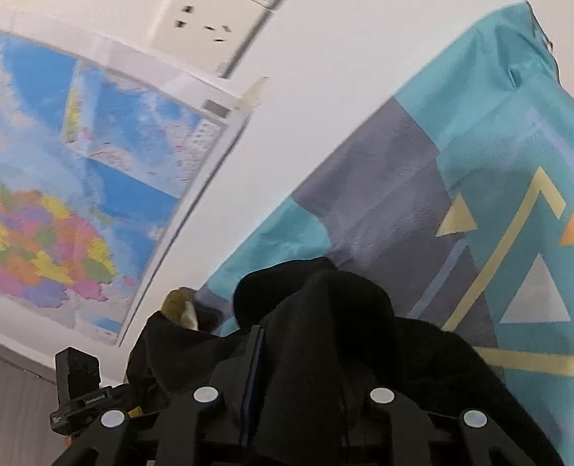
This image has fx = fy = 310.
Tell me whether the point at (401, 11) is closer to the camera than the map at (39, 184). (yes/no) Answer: yes
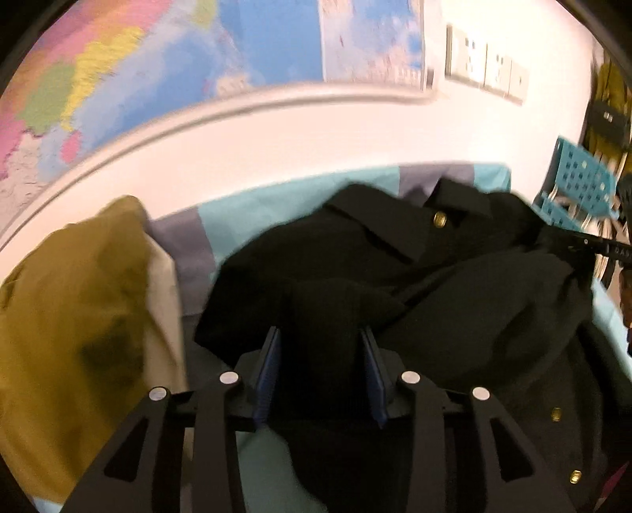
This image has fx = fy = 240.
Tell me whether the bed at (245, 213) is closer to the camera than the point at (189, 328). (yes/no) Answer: no
